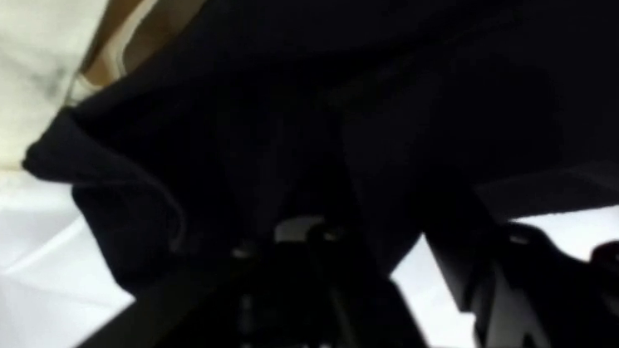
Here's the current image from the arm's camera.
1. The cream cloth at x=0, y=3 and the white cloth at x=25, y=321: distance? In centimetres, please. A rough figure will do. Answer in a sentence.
It's about 15 centimetres.
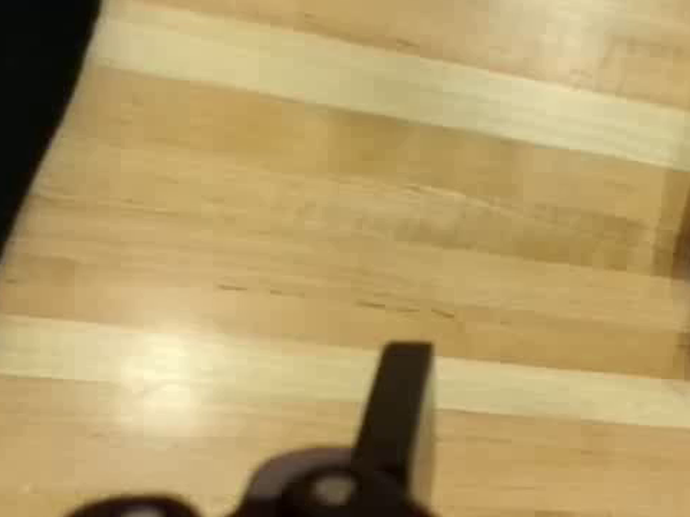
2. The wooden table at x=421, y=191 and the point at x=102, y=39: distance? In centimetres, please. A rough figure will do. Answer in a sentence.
It's about 13 centimetres.
